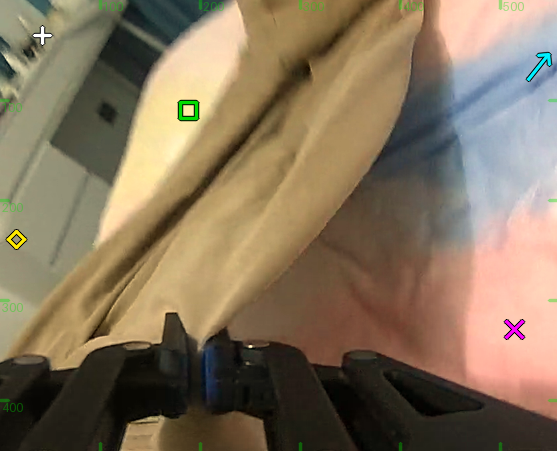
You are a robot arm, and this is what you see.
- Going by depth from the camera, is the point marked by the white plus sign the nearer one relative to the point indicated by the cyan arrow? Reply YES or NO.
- NO
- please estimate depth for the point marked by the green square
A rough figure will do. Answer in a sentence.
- That's 0.64 m.
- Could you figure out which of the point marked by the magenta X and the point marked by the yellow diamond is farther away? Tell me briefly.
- Probably the point marked by the yellow diamond.
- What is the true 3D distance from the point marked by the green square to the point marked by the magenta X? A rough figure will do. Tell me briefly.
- Approximately 0.52 m.
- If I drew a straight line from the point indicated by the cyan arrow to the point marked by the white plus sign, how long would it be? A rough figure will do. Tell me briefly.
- ~2.02 m
